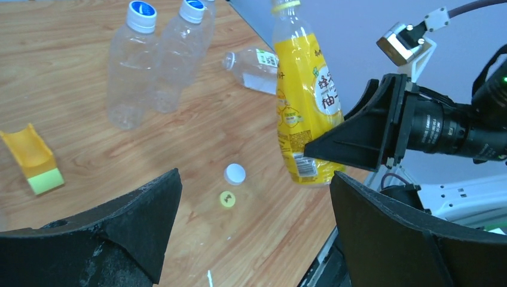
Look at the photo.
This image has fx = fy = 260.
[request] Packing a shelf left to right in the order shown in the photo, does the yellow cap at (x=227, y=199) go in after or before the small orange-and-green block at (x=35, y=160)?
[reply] After
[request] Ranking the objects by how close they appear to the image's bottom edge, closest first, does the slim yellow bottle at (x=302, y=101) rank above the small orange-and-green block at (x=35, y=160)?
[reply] No
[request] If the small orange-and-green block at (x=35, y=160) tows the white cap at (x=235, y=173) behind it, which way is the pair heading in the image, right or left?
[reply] Left
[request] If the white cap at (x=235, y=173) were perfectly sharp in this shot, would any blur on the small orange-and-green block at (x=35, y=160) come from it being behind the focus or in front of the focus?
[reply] In front of the focus
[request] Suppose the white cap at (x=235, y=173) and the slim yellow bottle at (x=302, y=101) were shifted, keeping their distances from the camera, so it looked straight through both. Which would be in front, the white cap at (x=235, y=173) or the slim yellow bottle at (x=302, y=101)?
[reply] The slim yellow bottle
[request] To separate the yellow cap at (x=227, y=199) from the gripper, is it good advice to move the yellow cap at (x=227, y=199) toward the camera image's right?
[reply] No
